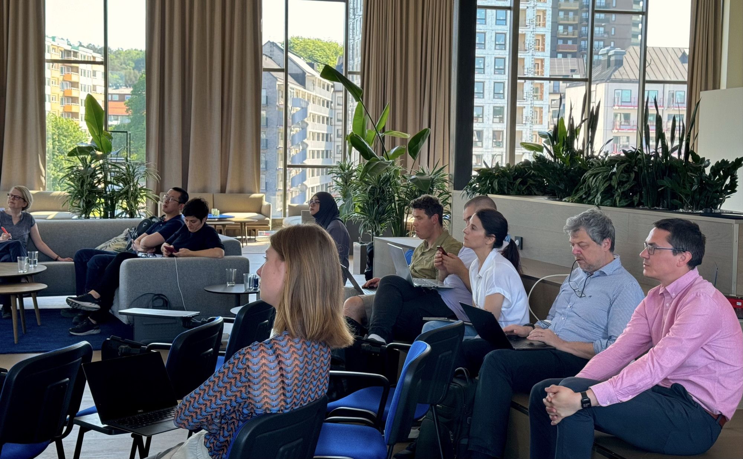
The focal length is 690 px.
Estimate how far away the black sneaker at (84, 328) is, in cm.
556.6
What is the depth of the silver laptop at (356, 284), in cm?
467.2
